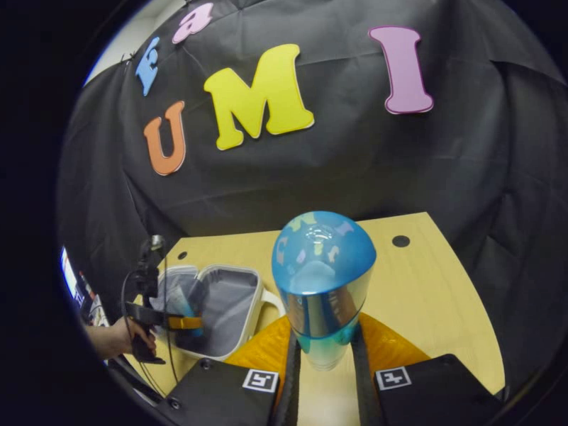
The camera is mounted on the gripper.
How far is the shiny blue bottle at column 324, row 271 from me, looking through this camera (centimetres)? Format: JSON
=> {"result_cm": 7.0}
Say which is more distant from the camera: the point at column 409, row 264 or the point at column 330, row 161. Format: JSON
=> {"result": "point at column 330, row 161"}
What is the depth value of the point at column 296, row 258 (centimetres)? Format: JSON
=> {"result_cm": 7.6}
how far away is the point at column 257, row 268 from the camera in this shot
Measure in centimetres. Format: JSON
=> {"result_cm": 73.3}
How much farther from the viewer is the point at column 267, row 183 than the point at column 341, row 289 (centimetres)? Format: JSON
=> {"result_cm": 73.0}
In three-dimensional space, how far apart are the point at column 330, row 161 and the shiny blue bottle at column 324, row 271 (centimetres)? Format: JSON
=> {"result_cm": 66.3}
